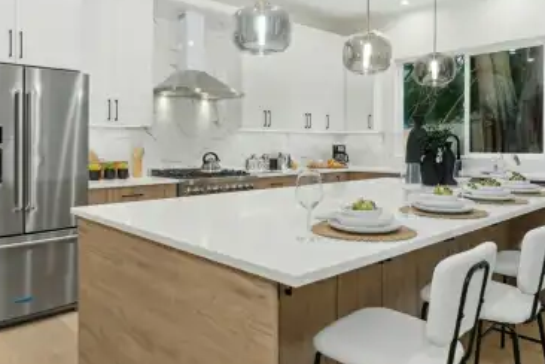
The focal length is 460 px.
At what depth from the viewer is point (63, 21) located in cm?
321

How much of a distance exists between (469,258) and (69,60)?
301 centimetres

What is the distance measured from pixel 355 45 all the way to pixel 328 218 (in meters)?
1.62

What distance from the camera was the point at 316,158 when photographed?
6402mm

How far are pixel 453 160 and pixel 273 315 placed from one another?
2185 millimetres

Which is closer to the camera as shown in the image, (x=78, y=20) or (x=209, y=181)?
(x=78, y=20)

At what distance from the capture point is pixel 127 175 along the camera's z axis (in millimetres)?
4088

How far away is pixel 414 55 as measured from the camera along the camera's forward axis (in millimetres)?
5837

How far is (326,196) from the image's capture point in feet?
8.74

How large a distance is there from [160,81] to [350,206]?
10.8ft

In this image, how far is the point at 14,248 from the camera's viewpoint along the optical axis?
2.98 metres

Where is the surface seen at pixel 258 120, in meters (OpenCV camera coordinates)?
(-0.17, -0.71, 5.22)

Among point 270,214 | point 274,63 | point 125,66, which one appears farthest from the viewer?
point 274,63

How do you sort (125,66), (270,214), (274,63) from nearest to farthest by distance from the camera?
(270,214) → (125,66) → (274,63)

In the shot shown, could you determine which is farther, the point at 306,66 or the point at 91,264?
the point at 306,66

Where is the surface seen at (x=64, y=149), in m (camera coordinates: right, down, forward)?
(-1.46, -0.23, 3.20)

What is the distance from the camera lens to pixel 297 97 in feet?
18.4

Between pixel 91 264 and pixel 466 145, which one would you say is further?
pixel 466 145

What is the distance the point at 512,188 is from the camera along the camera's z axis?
2.82 meters

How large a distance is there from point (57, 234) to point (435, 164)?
258 centimetres

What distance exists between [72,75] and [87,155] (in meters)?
0.59

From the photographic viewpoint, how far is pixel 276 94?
5.37m

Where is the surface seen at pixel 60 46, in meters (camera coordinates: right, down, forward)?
(-1.52, -0.97, 3.21)
